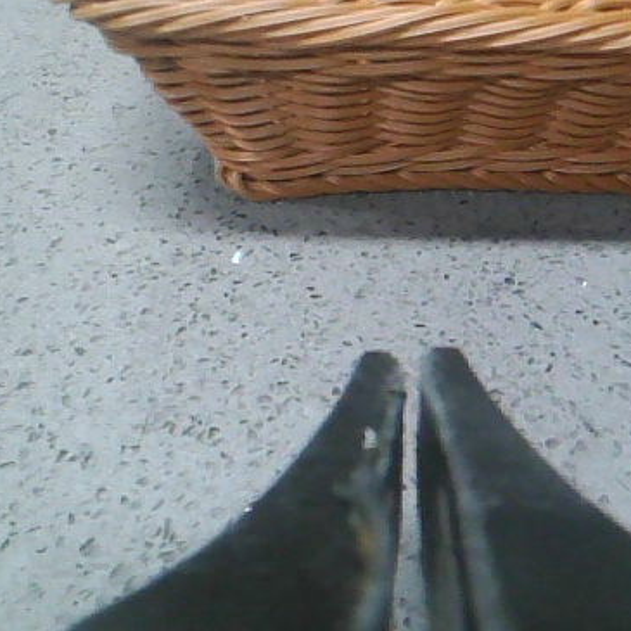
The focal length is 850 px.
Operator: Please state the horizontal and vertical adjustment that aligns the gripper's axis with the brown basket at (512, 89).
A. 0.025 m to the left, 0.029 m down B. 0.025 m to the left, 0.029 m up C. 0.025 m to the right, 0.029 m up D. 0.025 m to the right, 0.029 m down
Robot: C
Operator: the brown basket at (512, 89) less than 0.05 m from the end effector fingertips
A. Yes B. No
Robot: B
